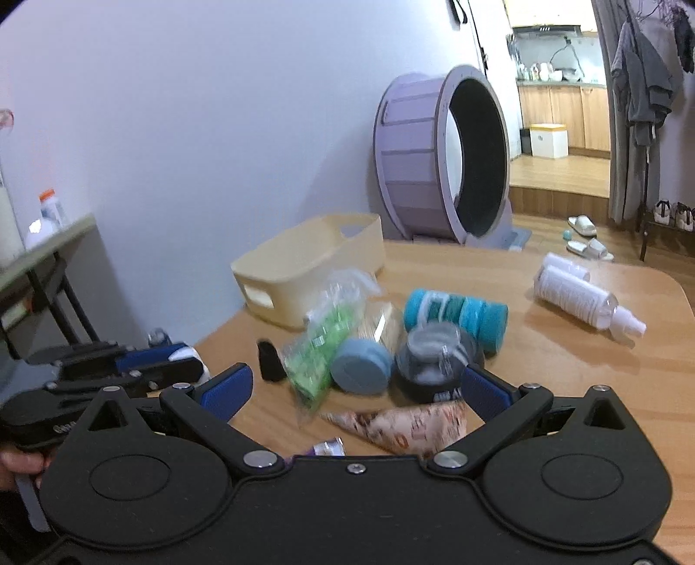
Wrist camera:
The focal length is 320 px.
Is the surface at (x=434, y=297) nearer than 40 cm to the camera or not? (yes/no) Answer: yes
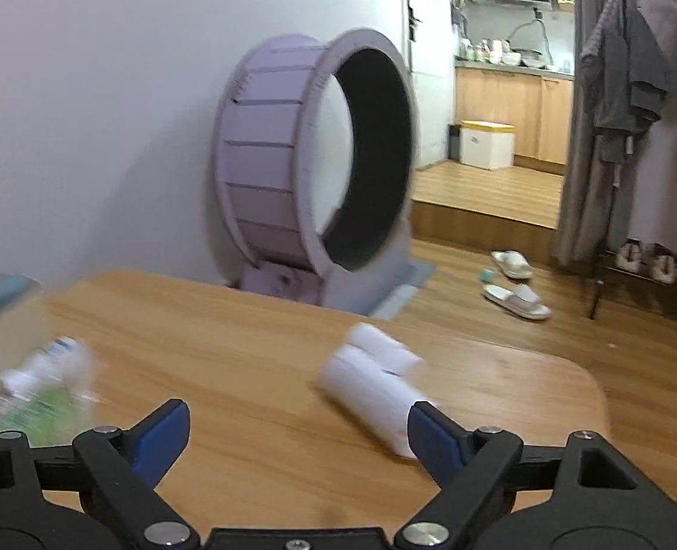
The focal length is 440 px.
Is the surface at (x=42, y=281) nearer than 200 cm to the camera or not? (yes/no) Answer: yes
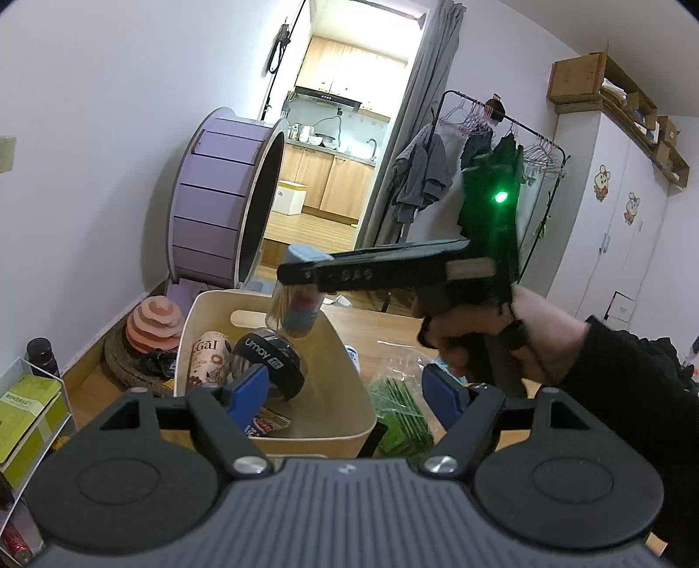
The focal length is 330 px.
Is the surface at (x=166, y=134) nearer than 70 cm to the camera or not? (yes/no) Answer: no
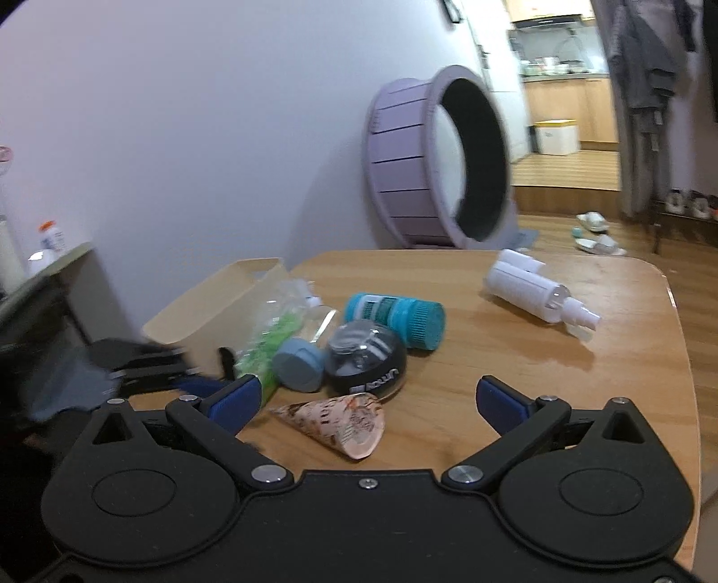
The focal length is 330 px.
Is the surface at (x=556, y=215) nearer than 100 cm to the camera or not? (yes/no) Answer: no
